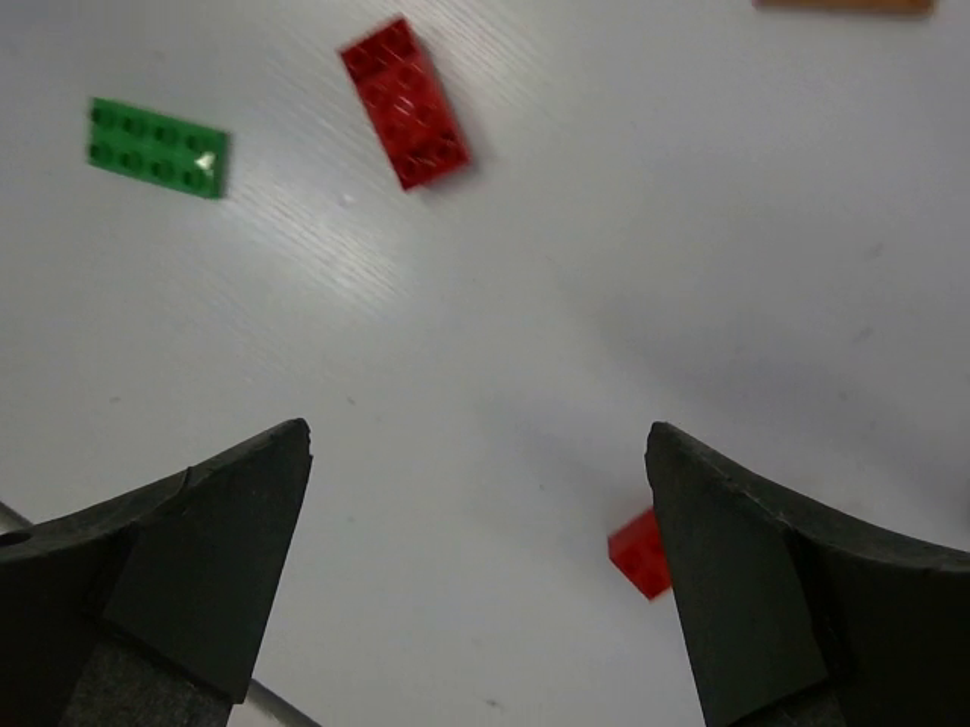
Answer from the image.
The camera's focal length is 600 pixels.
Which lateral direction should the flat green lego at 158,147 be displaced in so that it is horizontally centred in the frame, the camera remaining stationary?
right
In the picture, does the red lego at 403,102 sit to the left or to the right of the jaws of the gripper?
left
